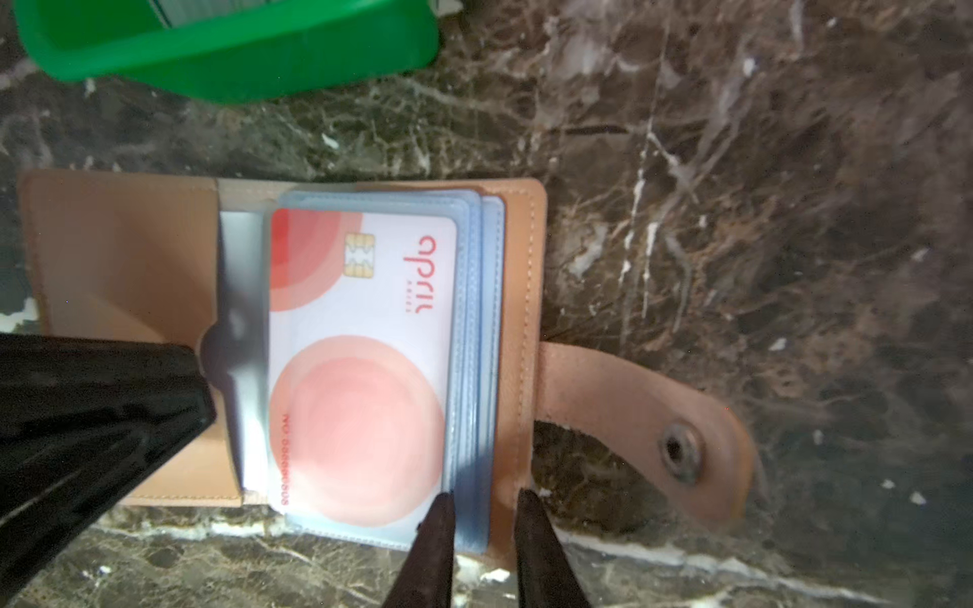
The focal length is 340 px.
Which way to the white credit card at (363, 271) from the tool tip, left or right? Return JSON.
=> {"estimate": "left"}
